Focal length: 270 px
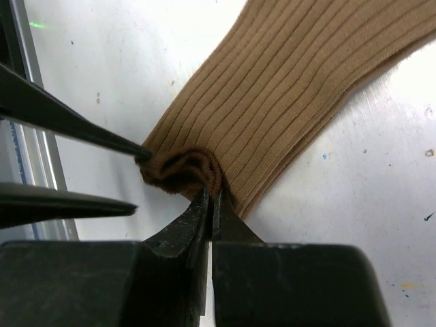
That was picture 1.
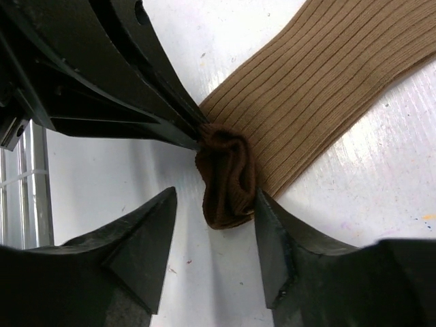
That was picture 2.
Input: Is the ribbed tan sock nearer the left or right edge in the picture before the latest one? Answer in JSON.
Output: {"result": "right"}
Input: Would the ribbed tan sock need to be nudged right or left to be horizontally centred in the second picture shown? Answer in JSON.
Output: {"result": "left"}
